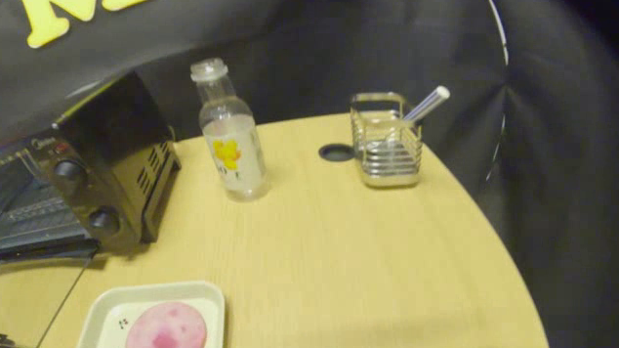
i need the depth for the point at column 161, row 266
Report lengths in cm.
28.6 centimetres

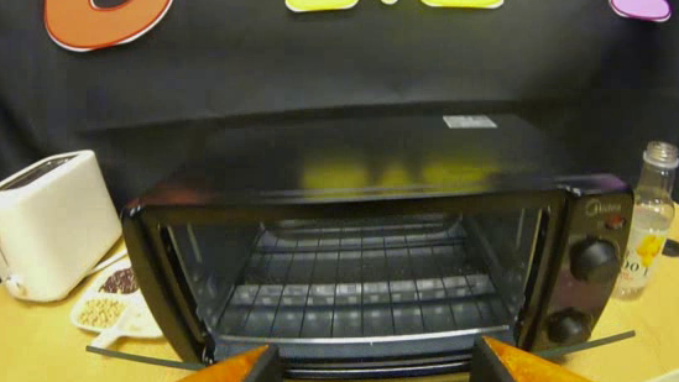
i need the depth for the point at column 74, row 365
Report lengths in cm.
28.9 centimetres

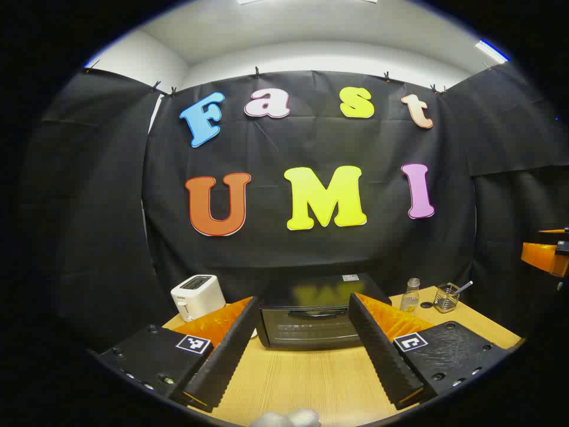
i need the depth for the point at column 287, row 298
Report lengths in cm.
40.9 centimetres

